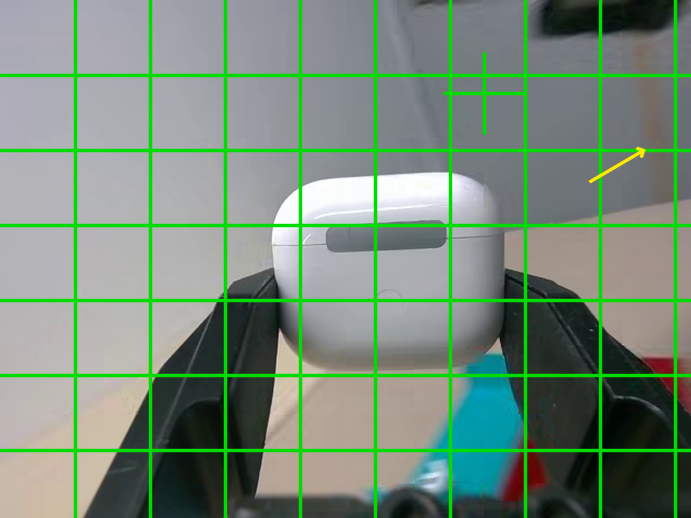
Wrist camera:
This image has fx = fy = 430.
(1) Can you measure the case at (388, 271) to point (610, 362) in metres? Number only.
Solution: 0.042
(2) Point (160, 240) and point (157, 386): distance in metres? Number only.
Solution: 0.728
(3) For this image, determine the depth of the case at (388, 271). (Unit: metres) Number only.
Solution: 0.088
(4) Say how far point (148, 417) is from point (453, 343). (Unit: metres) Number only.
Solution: 0.058
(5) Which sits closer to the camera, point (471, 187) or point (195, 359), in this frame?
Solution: point (195, 359)
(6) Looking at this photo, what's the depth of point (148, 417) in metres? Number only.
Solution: 0.059
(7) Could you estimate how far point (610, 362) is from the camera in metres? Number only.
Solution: 0.062
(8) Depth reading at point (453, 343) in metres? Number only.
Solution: 0.088
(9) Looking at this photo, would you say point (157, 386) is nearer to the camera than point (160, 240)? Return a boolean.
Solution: true
